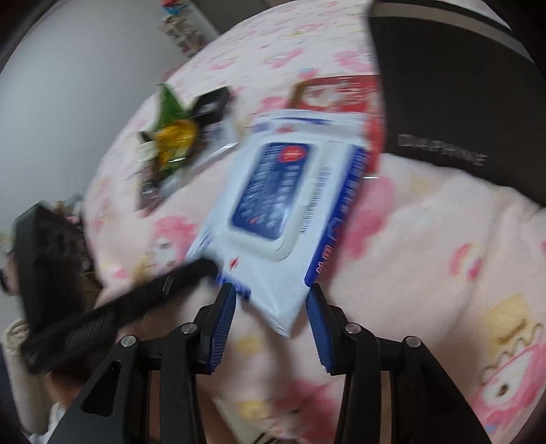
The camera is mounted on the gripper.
Depth estimate for the spot at column 145, row 203, please. Answer in a sentence.
I'd say 24.7 cm.
Of the spot at column 214, row 72 and the spot at column 258, row 236, which sits deeper in the scene? Answer in a sentence.
The spot at column 214, row 72 is deeper.
Which is the more distant of the spot at column 364, row 258 and the spot at column 138, row 85? Answer in a sentence.
I think the spot at column 138, row 85.
Estimate the distance from the camera to the spot at column 153, row 153. Tell me briefly.
27.3 cm from the camera.
Estimate how far from the lens the spot at column 298, row 274 is. Answer in a sentence.
The spot at column 298, row 274 sits about 12.1 cm away.
distance from the spot at column 145, row 203 to the spot at column 138, row 85? Tell me briefly.
224.3 cm
In the actual world, the spot at column 214, row 72 is how far from the spot at column 153, row 153? Answer in a sentence.
My estimate is 30.0 cm.
